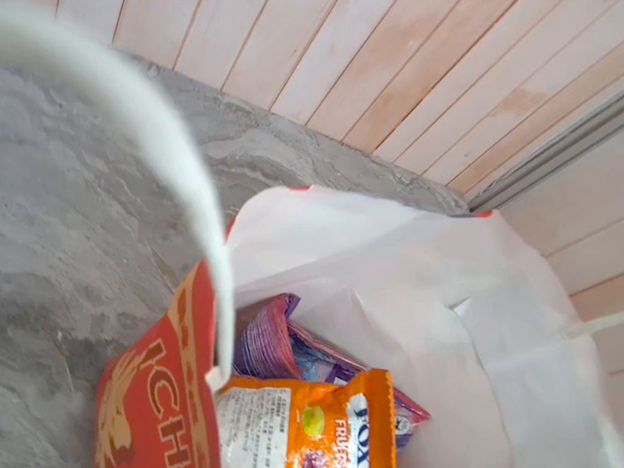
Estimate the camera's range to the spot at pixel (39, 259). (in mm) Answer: 320
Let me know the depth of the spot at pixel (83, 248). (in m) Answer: 0.348
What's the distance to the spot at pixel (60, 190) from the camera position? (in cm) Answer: 36.2
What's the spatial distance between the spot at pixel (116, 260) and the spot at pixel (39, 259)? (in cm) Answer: 6.4
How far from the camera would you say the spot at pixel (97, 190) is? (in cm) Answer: 38.6
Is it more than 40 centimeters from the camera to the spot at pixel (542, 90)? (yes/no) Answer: yes
